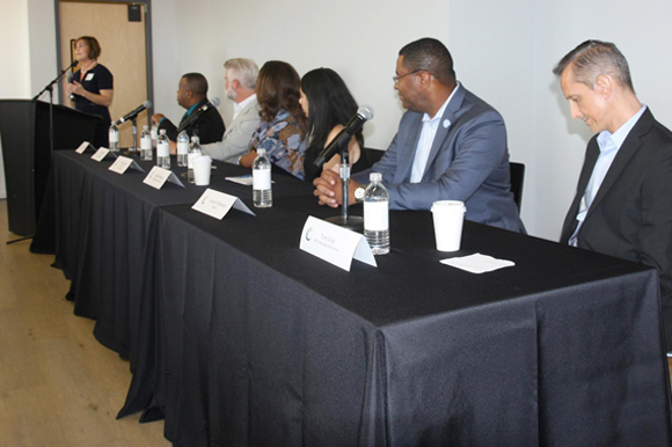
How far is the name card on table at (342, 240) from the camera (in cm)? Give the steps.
Opposite edges: (300, 236), (377, 265)
Physical size across the view ≈ 17.5 cm
Size in the image = √((377 - 300)² + (265 - 236)²) = 82 px
Focal length ≈ 640 px
Distance = focal length × physical size / size in the image = 640 × 17.5 / 82 = 136.6 cm
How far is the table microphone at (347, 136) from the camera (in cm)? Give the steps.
Opposite edges: (370, 107), (317, 166)
Physical size across the view ≈ 21.6 cm
Size in the image = √((370 - 317)² + (166 - 107)²) = 79 px
Distance = focal length × physical size / size in the image = 640 × 21.6 / 79 = 175.0 cm
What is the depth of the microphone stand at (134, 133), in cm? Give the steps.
Opposite edges: (135, 117), (131, 154)
Physical size across the view ≈ 24.2 cm
Size in the image = √((135 - 131)² + (154 - 117)²) = 37 px
Distance = focal length × physical size / size in the image = 640 × 24.2 / 37 = 418.6 cm
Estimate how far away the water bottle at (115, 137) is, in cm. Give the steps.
Opposite edges: (113, 122), (114, 152)
Physical size across the view ≈ 19.7 cm
Size in the image = √((114 - 113)² + (152 - 122)²) = 30 px
Distance = focal length × physical size / size in the image = 640 × 19.7 / 30 = 420.3 cm
